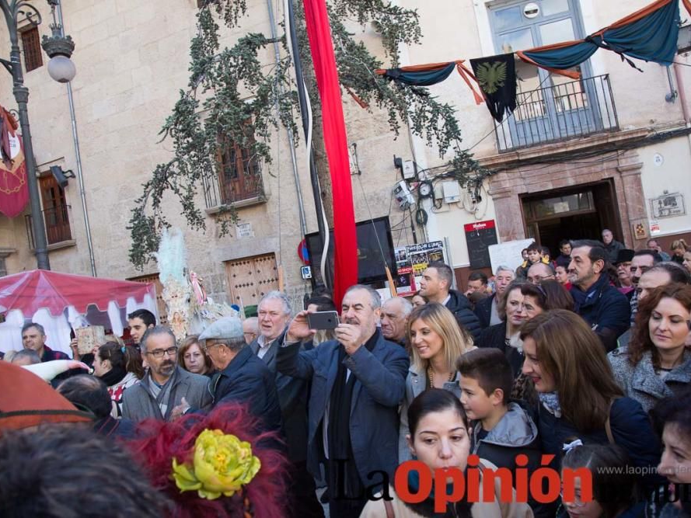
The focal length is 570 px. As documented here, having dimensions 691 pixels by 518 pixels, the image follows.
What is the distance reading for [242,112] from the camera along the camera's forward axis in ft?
22.8

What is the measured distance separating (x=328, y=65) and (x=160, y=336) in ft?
7.54

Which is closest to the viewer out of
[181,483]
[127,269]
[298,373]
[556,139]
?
[181,483]

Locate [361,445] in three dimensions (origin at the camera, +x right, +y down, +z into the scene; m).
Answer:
(0.08, 0.96, 2.96)

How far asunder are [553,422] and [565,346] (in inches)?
13.1

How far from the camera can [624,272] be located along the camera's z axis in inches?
212

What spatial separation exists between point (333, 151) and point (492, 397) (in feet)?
7.61

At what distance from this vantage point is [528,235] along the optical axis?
11350 mm

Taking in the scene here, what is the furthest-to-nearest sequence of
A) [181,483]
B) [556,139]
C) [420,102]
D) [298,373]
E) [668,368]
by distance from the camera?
[556,139] → [420,102] → [298,373] → [668,368] → [181,483]

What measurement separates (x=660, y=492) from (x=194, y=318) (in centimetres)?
666

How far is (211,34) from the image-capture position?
7.37m

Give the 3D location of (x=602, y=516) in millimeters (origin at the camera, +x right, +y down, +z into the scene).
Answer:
(905, 910, 2004)

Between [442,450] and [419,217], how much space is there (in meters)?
9.17

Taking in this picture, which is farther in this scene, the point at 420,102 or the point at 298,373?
the point at 420,102

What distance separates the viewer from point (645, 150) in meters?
10.2

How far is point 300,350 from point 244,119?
4.17 m

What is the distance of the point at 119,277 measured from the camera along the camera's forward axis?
46.2 ft

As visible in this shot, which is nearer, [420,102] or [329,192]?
[329,192]

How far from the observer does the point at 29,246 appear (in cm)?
1561

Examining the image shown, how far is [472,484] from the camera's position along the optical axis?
6.58 ft

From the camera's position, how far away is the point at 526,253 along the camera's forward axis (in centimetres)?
753

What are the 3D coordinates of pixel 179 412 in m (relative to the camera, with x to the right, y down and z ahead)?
(-1.01, 0.93, 3.50)

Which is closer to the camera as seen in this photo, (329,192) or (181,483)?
(181,483)
